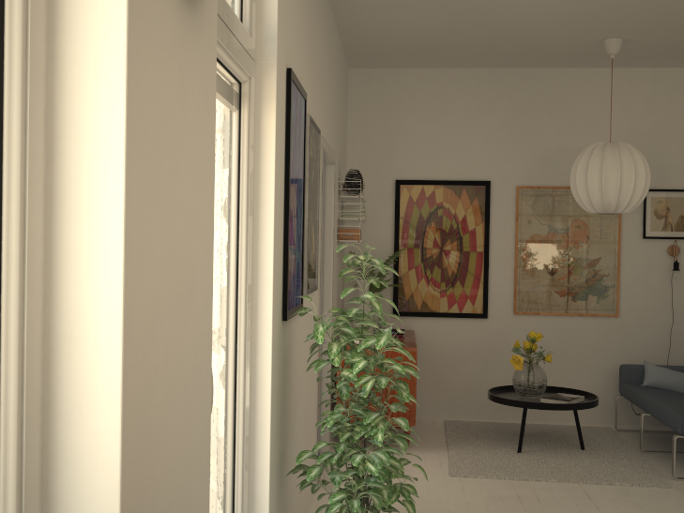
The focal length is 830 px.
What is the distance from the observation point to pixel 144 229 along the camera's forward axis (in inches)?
59.0

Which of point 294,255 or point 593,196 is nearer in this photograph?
point 294,255

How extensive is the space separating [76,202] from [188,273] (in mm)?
452

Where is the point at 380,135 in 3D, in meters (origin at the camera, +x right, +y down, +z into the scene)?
(0.32, -1.01, 6.94)

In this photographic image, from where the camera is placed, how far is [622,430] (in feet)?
21.6

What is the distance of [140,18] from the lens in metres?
1.46

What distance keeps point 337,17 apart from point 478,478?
306 cm

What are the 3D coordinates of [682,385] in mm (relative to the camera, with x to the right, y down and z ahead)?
(2596, 988, 6404)

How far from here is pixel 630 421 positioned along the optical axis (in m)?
6.82

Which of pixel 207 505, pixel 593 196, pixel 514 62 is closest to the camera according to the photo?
pixel 207 505

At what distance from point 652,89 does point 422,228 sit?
215cm

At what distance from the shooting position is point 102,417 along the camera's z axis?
4.60ft

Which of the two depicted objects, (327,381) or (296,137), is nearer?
(296,137)

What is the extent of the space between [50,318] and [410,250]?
221 inches

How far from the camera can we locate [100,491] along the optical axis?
4.60 ft

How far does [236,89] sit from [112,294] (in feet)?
5.38

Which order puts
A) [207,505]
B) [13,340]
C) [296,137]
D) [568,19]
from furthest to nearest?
[568,19] > [296,137] > [207,505] > [13,340]

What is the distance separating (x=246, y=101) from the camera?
117 inches

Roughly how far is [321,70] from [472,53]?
2.11 metres

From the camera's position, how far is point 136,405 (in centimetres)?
147

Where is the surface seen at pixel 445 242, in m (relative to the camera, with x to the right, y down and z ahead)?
(0.85, -0.12, 6.90)

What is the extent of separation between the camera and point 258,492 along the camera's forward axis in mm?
3058
